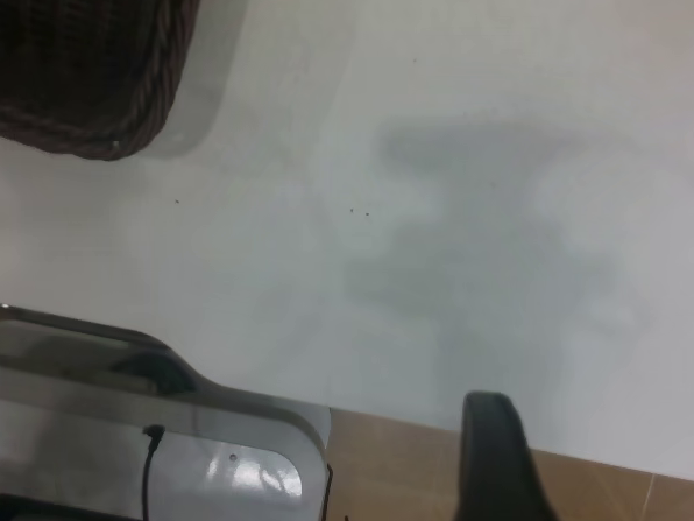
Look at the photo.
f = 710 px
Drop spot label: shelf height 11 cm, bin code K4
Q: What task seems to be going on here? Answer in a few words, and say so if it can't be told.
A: Unclear; no task visible yet
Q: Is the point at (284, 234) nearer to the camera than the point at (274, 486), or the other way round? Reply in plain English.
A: Going with the point at (284, 234).
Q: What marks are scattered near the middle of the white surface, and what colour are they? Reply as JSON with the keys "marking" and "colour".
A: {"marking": "small specks", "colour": "dark"}
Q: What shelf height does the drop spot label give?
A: The label gives a shelf height of 11 cm.
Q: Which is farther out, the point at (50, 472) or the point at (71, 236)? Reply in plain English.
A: the point at (50, 472)
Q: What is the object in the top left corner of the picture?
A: It is a dark brown woven basket.
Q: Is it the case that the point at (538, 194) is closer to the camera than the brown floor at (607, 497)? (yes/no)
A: Yes.
